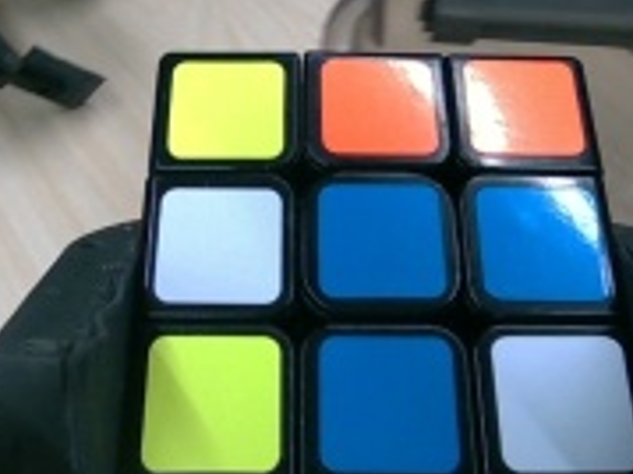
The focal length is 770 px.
Tell me how far it is between the cube seen at x=387, y=267 and the point at x=358, y=394. Tell me briefly. Answer: Approximately 0.6 inches.
Find the distance between the point at x=419, y=270 and the point at x=397, y=97. Tell me briefly. Answer: Best guess: 1.0 inches.
Between the point at x=397, y=97 and the point at x=291, y=44, which is at greater depth? Answer in a sentence. Answer: The point at x=291, y=44 sits farther back.
i need the depth for the cube seen at x=387, y=267
Tell me briefly. Answer: 3.5 inches, roughly.
